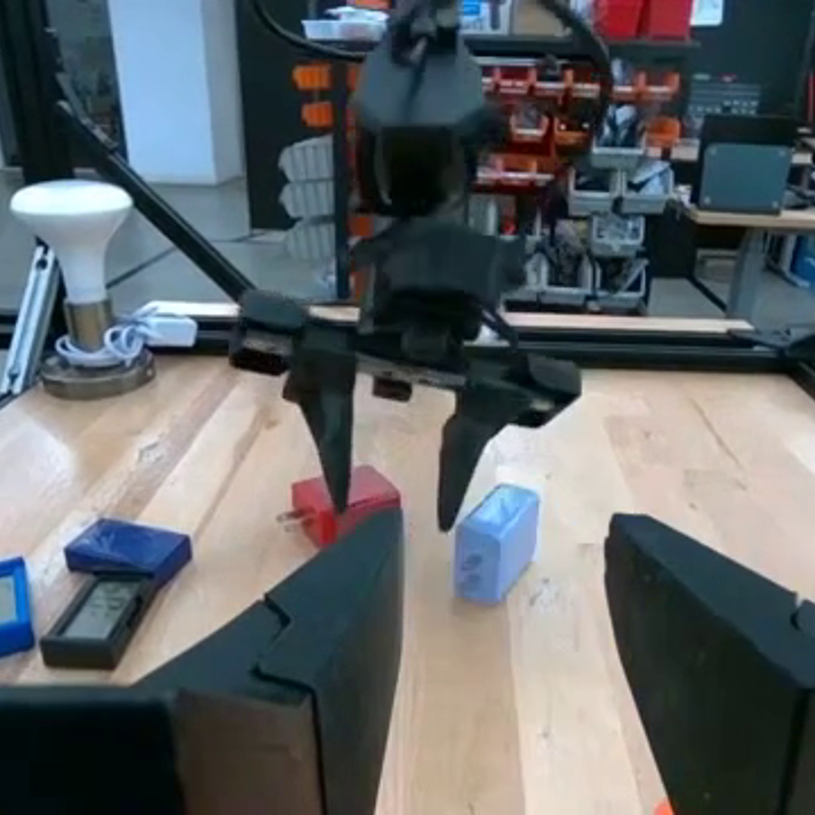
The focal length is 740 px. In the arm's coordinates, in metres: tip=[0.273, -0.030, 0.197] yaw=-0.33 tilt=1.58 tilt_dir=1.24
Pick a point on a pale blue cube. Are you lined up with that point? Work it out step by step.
Pale blue cube: at (494, 544)
Spot straight below the gripper: below the picture
Offset right in the picture ≈ 0.028 m
Offset up in the picture ≈ 0.253 m
Picture right, in the arm's axes = (cos(yaw), sin(yaw)) = (cos(-0.33), sin(-0.33)) = (0.946, -0.324)
Picture up, in the arm's axes = (-sin(yaw), cos(yaw)) = (0.324, 0.946)
Move = offset right × picture right + offset up × picture up = 0.028 × (0.946, -0.324) + 0.253 × (0.324, 0.946) = (0.108, 0.230) m
Goal = tip + move = (0.273, -0.030) + (0.108, 0.230) = (0.381, 0.200) m
Length of the move = √(0.108² + 0.230²) = 0.254 m
Lined up (within 0.02 m)? 0.254 ≥ 0.02, so no
